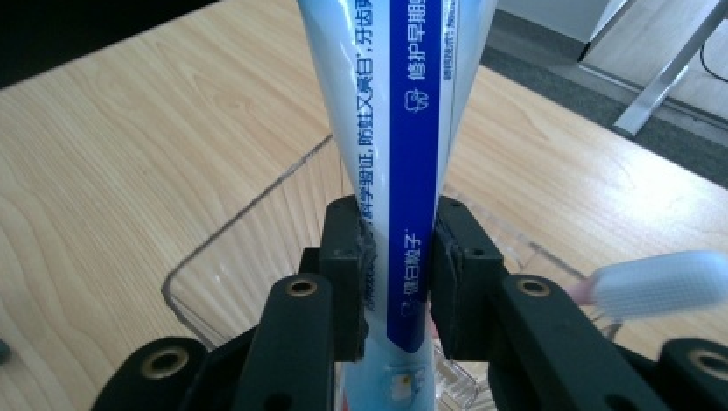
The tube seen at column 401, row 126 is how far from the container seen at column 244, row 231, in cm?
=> 20.1
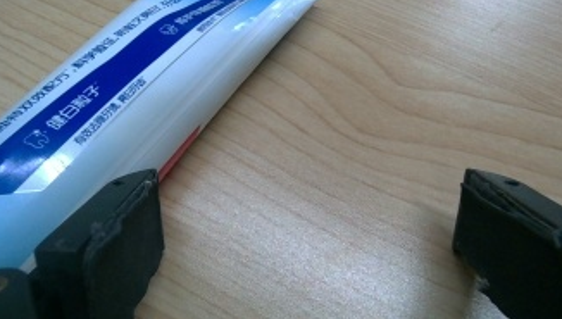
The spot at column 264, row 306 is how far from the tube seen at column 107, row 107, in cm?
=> 6.4
